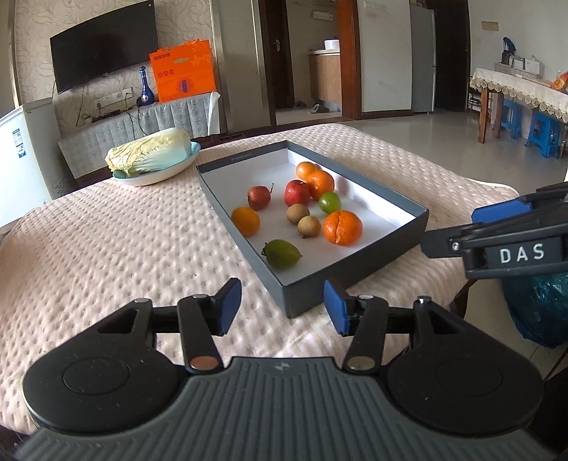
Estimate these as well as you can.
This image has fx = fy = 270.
> Give me the difference in range between pixel <321, 87> and pixel <357, 144>, the first being farther. (in centimeters) Roughly is fine. Digits only.
266
> Report the depth value at pixel <222, 86>. (in centimeters) Roughly is fine. Digits only.
196
> Where along the depth axis is pixel <440, 253>, counting from the camera, in centimeters? Roughly is fine. Digits only.
15
> Find the distance between pixel <507, 265> and the camera. (in centimeters) Roughly is fine. Digits only.
9
> Based on this photo, what's the distance between pixel <222, 86> and pixel <182, 158>, in centimeters? Roughly is fine. Digits only.
179
